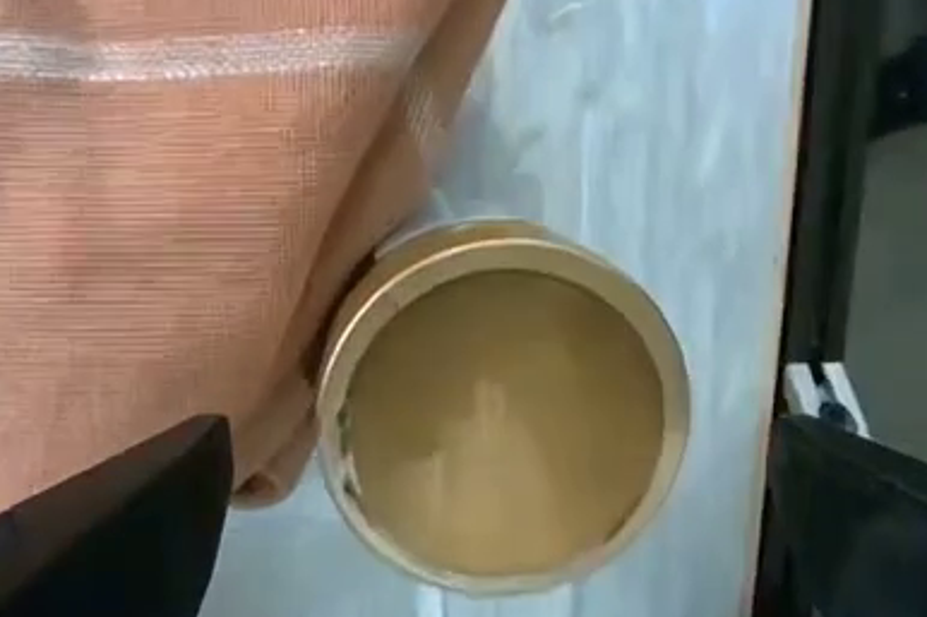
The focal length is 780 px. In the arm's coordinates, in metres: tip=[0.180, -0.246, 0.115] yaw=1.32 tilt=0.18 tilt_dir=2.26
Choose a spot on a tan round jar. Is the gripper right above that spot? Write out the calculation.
Tan round jar: pixel (503, 406)
Going straight down, the gripper lands at: (479, 398)
Error right in the image: about 0.005 m
Error up in the image: about -0.002 m
Image right, in the arm's axes = (cos(yaw), sin(yaw)) = (cos(1.32), sin(1.32)) = (0.248, 0.969)
Image up, in the arm's axes = (-sin(yaw), cos(yaw)) = (-0.969, 0.248)
Move = error right * image right + error up * image up = 0.005 * (0.248, 0.969) + (-0.002) * (-0.969, 0.248) = (0.003, 0.004) m
Target = tip + move = (0.180, -0.246) + (0.003, 0.004) = (0.183, -0.242) m
Distance to move = sqrt(0.003^2 + 0.004^2) = 0.005 m
Lined up (within 0.02 m)? 0.005 < 0.02, so yes
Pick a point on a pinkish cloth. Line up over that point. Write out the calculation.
Pinkish cloth: pixel (27, 195)
Going straight down, the gripper lands at: (479, 398)
Error right in the image: about -0.075 m
Error up in the image: about 0.035 m
Image right, in the arm's axes = (cos(yaw), sin(yaw)) = (cos(1.32), sin(1.32)) = (0.248, 0.969)
Image up, in the arm's axes = (-sin(yaw), cos(yaw)) = (-0.969, 0.248)
Move = error right * image right + error up * image up = -0.075 * (0.248, 0.969) + 0.035 * (-0.969, 0.248) = (-0.053, -0.064) m
Target = tip + move = (0.180, -0.246) + (-0.053, -0.064) = (0.127, -0.310) m
Distance to move = sqrt((-0.053)^2 + (-0.064)^2) = 0.083 m
Already lined up (within 0.02 m)? 0.083 >= 0.02, so no
